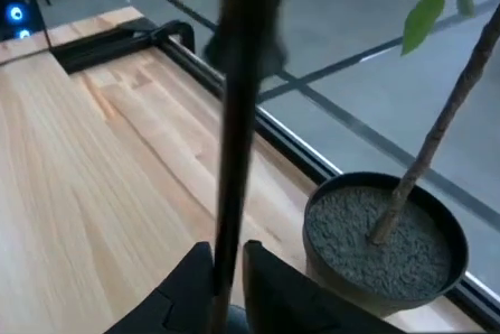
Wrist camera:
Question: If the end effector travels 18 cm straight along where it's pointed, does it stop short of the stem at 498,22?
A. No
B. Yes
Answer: A

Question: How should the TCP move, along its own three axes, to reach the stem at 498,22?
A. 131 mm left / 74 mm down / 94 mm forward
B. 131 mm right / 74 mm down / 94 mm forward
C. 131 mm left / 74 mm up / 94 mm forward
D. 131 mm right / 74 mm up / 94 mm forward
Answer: D

